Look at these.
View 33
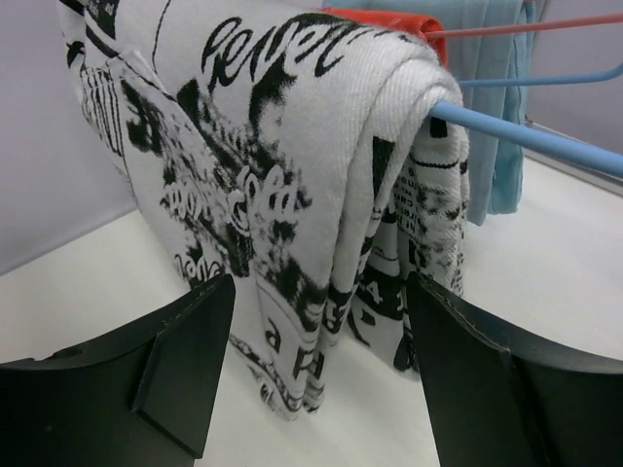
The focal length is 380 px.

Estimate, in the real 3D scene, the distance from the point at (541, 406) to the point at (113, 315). 517 millimetres.
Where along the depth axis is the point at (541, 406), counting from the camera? 57 millimetres.
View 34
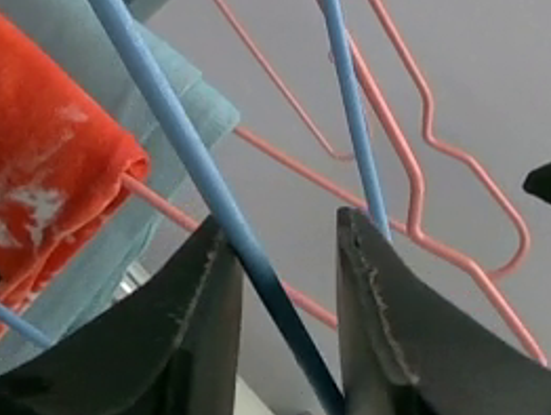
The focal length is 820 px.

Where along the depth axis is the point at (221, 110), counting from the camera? 378 millimetres.
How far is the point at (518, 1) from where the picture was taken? 734 millimetres.
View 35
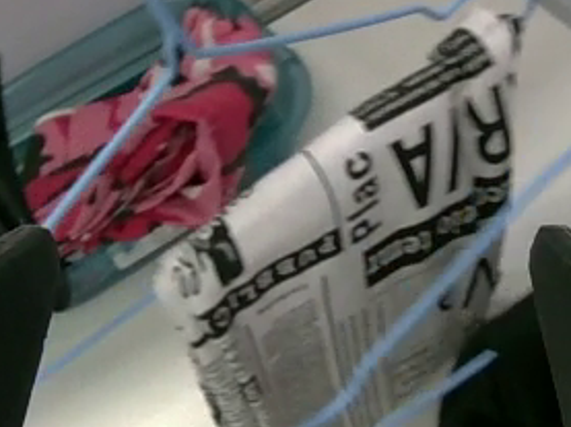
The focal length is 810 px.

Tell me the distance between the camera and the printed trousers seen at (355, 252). 435 millimetres.
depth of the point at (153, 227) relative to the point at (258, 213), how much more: 267 millimetres.
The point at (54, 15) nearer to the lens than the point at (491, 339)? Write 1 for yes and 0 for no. 0
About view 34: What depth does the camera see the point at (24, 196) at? 275 millimetres.
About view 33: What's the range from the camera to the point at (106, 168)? 575 millimetres.
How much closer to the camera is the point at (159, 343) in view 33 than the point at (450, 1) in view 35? 792 millimetres.
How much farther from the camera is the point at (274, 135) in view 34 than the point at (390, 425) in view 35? 218 millimetres.
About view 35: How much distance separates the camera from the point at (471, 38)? 427 millimetres.
